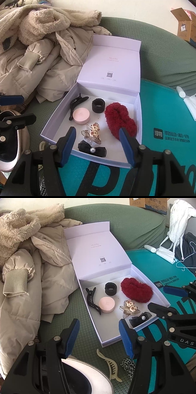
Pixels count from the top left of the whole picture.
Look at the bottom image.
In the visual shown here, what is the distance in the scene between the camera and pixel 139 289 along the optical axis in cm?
31.3

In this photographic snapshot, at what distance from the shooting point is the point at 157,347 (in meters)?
0.06

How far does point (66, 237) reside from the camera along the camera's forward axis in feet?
1.32

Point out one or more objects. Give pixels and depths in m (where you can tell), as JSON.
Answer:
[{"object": "checked scrunchie", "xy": [128, 364], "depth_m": 0.194}, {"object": "white box", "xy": [111, 336]}]

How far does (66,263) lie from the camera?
1.175 ft

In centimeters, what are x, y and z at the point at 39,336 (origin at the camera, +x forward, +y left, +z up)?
(28.9, 23.4, -15.9)

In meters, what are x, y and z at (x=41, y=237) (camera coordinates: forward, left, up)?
(0.273, 0.231, 0.238)

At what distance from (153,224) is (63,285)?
846 millimetres

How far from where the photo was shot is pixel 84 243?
409mm

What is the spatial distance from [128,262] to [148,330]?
303mm

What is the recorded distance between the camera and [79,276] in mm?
362

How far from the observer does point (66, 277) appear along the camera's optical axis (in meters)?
0.34

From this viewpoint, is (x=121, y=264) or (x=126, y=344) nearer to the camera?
(x=126, y=344)

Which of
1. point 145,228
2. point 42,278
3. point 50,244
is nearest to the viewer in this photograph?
point 50,244

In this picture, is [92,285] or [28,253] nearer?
[28,253]

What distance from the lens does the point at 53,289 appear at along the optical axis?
0.32 metres

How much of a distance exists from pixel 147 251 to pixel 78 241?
0.55m

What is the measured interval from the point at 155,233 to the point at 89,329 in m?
0.94
